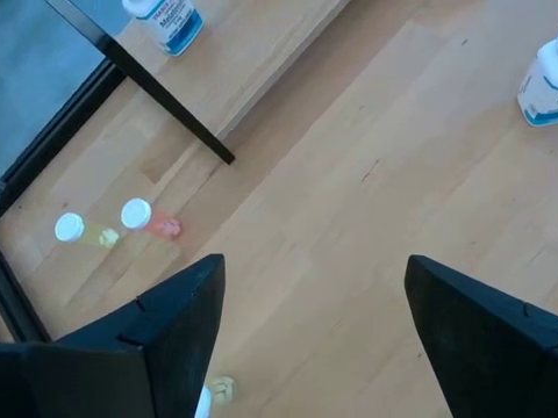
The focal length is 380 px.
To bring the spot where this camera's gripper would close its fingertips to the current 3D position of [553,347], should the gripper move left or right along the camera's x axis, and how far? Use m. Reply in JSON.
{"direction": "right", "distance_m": 0.033}

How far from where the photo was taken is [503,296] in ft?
0.256

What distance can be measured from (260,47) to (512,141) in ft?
0.770

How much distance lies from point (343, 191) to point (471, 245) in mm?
113

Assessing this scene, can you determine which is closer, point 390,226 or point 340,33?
point 390,226

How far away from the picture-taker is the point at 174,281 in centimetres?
8.6

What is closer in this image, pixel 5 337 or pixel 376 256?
pixel 376 256

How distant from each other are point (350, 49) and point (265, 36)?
3.41 inches

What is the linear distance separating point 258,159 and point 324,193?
7.7 cm

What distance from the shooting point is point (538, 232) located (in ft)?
0.922

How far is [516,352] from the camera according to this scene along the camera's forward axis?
0.062 m

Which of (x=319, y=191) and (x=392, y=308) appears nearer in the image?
(x=392, y=308)

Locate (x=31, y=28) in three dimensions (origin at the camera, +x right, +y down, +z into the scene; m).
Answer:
(-1.322, -0.967, 1.997)

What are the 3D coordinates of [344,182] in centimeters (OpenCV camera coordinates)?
(5.9, -2.4, 34.0)

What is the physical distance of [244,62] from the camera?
1.168 feet

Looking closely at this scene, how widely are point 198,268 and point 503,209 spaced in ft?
0.917

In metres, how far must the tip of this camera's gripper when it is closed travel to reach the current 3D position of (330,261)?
0.219

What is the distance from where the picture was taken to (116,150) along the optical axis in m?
0.435

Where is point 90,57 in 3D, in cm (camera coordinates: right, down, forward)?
(-88.9, -71.4, 176.0)

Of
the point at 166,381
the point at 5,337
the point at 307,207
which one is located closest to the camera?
the point at 166,381

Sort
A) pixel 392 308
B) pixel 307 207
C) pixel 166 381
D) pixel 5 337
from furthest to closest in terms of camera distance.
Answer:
1. pixel 5 337
2. pixel 307 207
3. pixel 392 308
4. pixel 166 381

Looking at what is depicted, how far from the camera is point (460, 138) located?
319mm

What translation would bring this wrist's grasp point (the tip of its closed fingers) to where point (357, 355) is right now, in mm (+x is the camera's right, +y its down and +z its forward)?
(52, 97, 187)

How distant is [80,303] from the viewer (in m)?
0.393

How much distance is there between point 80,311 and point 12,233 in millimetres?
151

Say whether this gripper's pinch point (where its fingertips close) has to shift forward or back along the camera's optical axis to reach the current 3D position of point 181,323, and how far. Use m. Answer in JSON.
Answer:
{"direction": "back", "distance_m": 0.033}

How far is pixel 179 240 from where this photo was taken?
377mm
